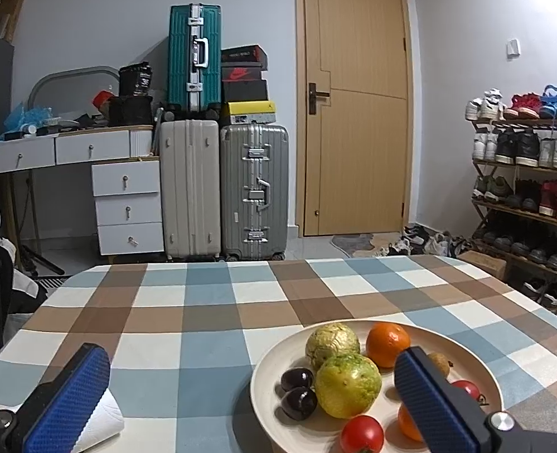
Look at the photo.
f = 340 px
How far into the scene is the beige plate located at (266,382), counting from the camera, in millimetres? The camera is 281mm from the beige plate located at (266,382).
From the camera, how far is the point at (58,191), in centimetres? I'd say 235cm.
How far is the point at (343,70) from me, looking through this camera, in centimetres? Maybe 302cm.
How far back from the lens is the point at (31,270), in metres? 2.02m or so.
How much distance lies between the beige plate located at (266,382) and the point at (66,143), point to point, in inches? Just about 83in.
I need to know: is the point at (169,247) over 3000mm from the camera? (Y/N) N
